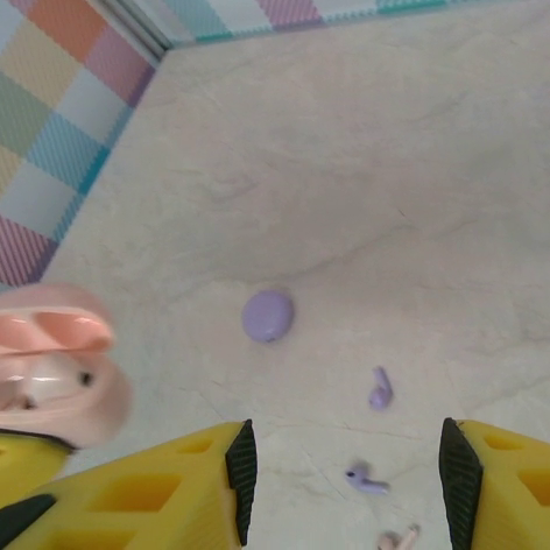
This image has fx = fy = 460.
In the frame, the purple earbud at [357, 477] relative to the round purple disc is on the right.
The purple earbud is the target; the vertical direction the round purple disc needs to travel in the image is down.
